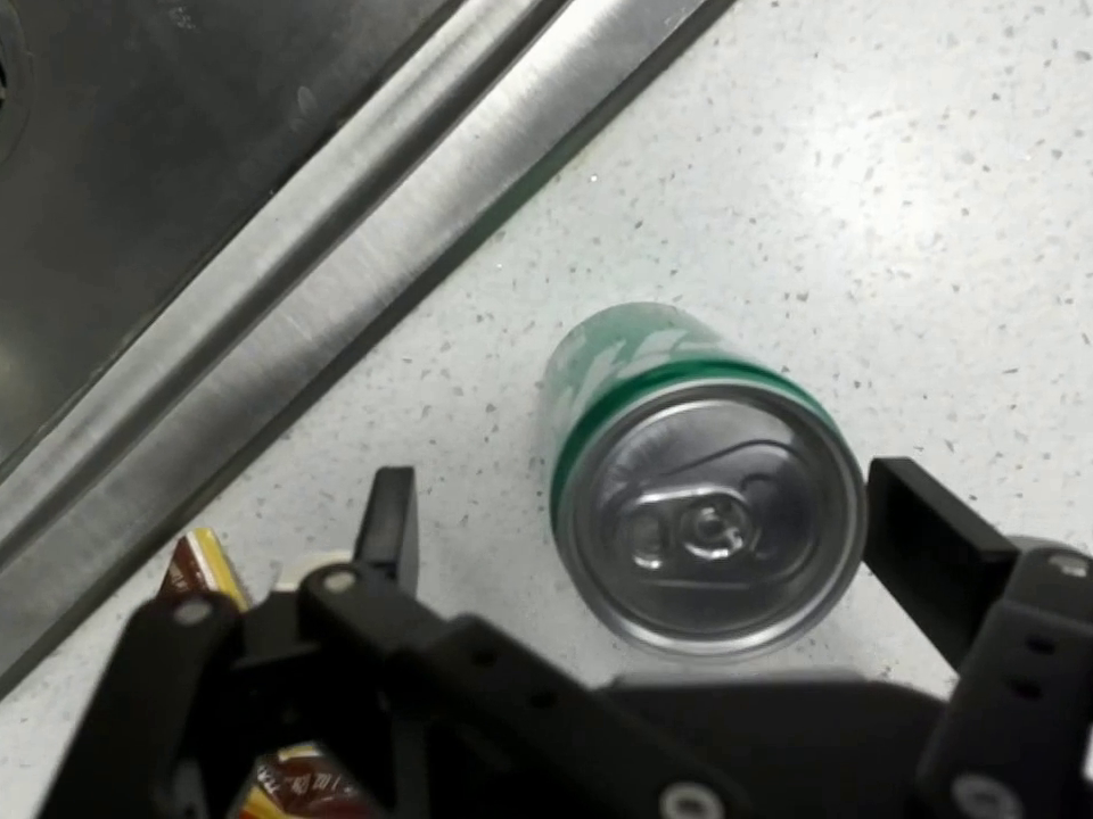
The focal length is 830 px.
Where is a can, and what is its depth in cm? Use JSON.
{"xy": [706, 485], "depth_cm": 14.5}
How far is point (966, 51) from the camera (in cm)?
22.1
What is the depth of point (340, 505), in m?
0.259
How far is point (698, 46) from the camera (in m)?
0.224
